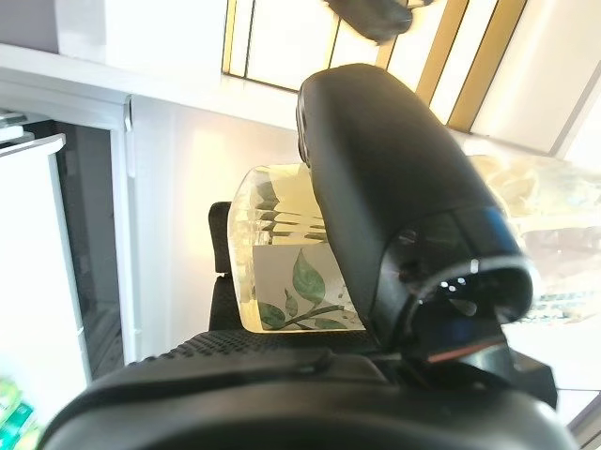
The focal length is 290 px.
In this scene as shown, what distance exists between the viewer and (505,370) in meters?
0.047

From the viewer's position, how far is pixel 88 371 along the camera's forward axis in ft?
1.858

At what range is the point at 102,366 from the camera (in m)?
0.571

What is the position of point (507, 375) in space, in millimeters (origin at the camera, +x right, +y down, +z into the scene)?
(35, 26, 47)

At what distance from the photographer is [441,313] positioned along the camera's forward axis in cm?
5.1

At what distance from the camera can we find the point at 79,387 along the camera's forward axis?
57.7cm

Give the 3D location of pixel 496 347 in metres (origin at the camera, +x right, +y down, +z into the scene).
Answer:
(0.033, 0.021, 0.048)

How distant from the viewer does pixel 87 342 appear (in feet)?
1.748

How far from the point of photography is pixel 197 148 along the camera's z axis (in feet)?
1.109

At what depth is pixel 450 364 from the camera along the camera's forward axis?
0.047 meters

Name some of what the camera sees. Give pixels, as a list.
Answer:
- bottle (283, 272)
